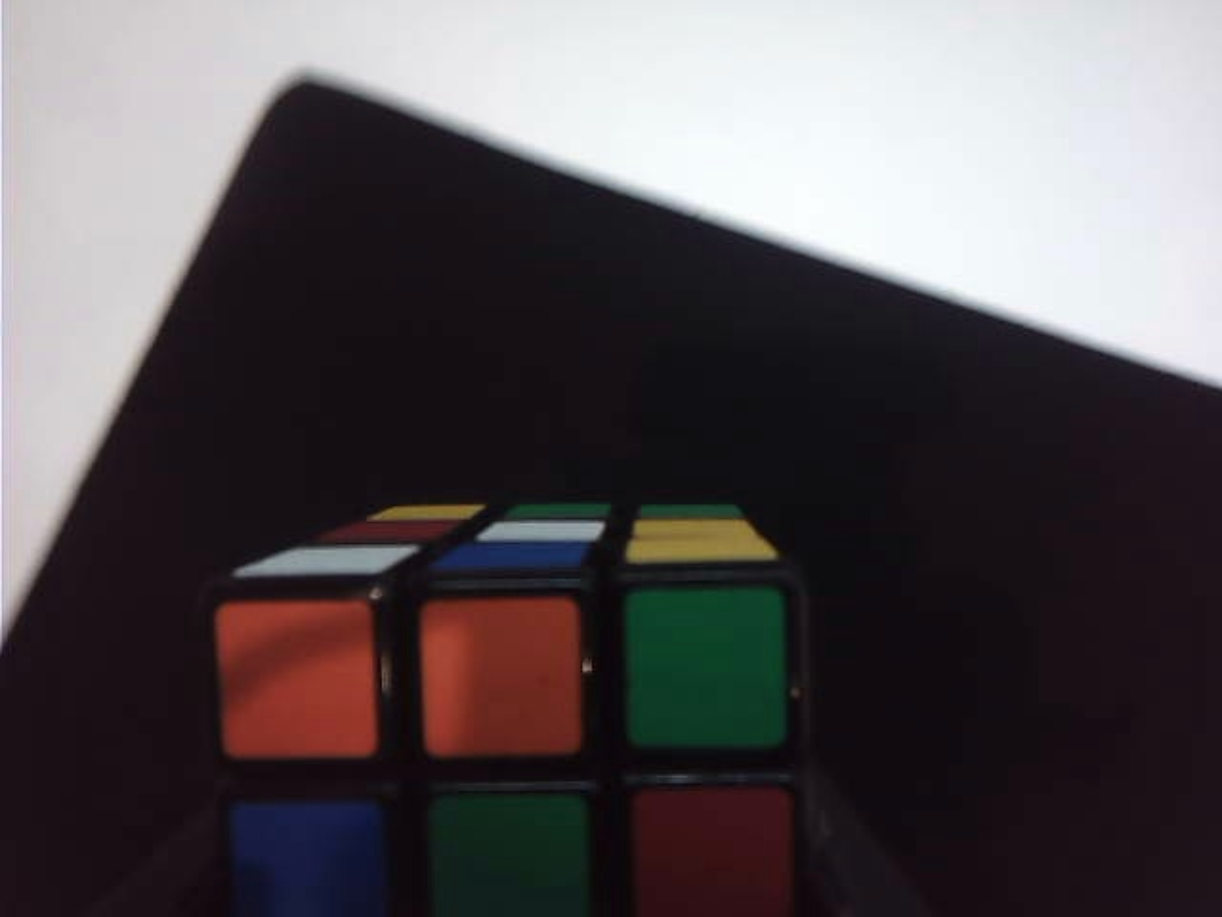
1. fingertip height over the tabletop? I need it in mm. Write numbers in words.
One hundred fifty-seven millimetres.
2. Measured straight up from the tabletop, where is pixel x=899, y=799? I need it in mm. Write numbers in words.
Zero millimetres.
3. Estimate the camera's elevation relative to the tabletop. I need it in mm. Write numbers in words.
Two hundred fifty-six millimetres.
